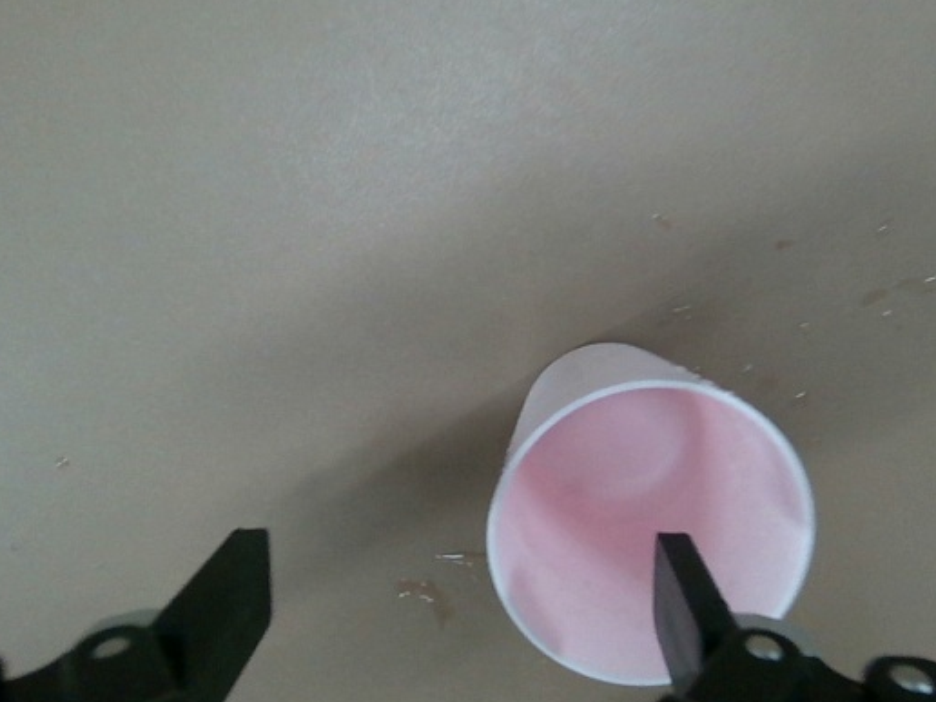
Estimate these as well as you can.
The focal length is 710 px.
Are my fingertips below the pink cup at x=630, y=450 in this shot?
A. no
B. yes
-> B. yes
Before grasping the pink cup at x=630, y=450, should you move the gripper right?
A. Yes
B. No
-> A. Yes
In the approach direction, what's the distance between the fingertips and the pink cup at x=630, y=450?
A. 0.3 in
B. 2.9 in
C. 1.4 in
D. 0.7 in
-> B. 2.9 in
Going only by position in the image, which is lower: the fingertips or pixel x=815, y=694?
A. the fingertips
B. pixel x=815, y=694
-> B. pixel x=815, y=694
